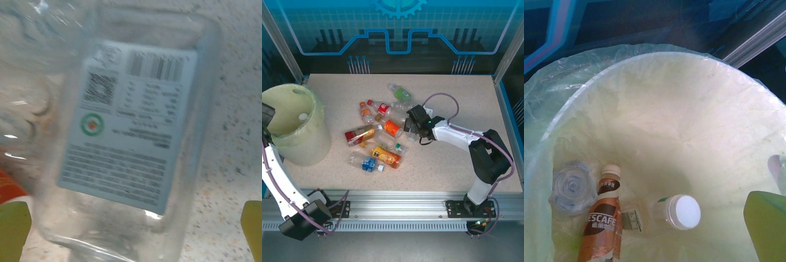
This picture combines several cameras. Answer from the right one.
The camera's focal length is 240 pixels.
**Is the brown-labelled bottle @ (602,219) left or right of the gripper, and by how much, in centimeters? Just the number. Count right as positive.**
-3

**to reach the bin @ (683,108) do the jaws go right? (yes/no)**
Yes.

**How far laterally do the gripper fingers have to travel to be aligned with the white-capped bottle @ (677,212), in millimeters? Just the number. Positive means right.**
63

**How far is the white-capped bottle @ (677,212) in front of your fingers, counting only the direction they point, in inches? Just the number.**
5

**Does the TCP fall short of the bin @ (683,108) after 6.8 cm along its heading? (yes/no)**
Yes.

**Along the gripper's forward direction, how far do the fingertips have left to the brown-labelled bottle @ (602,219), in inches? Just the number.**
7

